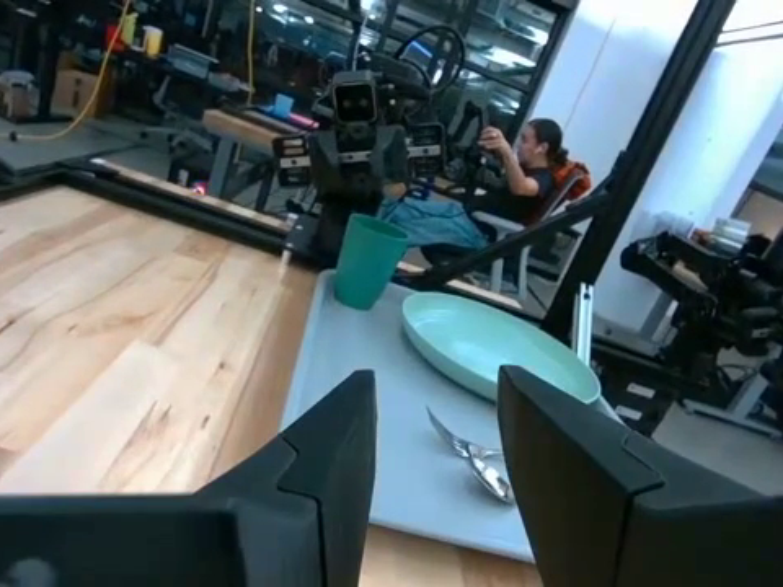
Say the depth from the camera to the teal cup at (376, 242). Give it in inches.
24.3in from the camera.
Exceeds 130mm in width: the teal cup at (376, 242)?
no
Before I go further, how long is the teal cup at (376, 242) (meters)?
I'd say 0.116m.
